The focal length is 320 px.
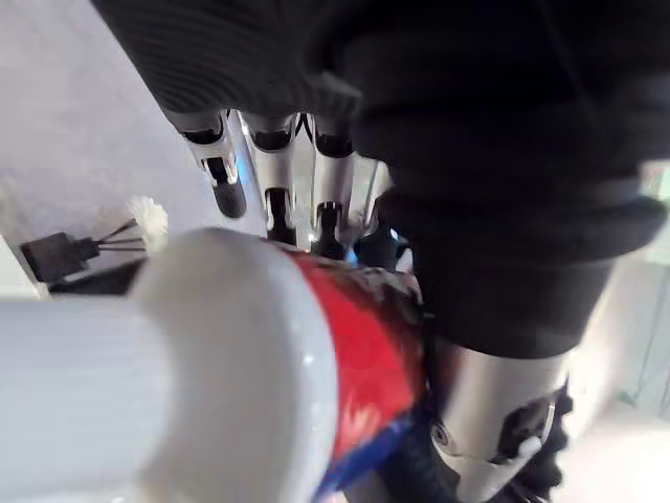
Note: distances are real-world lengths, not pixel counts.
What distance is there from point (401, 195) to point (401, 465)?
94mm

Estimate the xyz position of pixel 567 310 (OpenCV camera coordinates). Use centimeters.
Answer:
(5.0, 1.1, 7.0)

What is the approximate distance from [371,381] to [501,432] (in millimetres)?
38

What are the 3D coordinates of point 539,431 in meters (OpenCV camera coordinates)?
(0.050, 0.043, 0.080)

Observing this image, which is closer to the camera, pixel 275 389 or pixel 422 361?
pixel 275 389

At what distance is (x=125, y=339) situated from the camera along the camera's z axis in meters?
0.047

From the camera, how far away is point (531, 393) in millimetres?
74

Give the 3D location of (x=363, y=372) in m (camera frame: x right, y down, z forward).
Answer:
(0.004, 0.024, 0.069)

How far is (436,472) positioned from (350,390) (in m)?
0.067

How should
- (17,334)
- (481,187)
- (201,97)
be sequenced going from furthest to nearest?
(201,97)
(481,187)
(17,334)

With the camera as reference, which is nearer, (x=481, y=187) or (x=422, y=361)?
(x=481, y=187)

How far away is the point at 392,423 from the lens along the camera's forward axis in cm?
8.0

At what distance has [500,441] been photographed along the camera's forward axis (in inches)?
3.13

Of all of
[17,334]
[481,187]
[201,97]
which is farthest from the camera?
[201,97]

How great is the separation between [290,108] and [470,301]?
0.067 metres

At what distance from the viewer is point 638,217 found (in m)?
0.059

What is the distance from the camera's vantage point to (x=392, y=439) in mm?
85

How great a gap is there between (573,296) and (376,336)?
44 millimetres

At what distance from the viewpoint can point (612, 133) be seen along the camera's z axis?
49 millimetres

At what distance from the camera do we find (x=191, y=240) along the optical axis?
0.066 metres

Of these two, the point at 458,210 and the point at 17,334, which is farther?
the point at 458,210

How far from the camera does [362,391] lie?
6.8 centimetres

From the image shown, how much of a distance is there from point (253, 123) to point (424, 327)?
96mm
